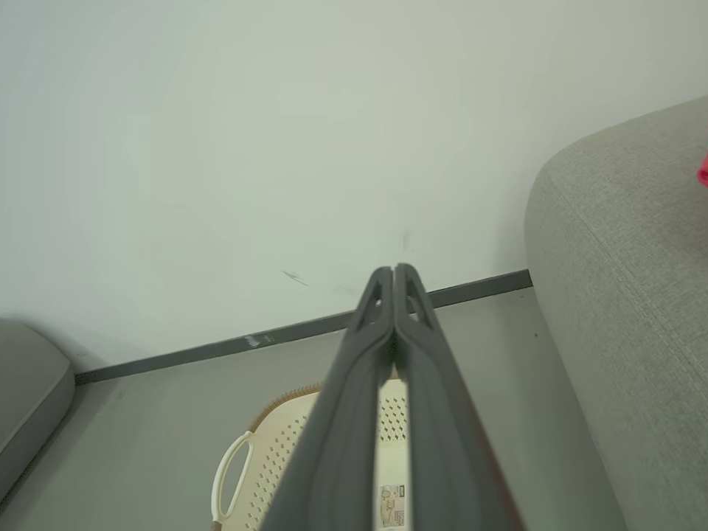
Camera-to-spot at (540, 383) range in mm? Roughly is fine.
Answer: About 552 mm
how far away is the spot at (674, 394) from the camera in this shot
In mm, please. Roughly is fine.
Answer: About 199 mm
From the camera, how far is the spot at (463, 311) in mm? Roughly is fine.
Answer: About 737 mm
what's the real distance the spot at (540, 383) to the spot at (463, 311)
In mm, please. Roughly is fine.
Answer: About 217 mm
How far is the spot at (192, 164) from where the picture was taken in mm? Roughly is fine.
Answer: About 639 mm
